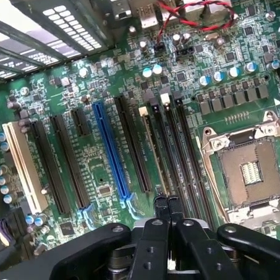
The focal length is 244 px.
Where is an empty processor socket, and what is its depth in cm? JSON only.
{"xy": [251, 168], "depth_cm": 22.0}
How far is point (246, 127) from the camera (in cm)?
21.6
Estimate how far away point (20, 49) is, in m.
0.164
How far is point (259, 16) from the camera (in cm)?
20.8
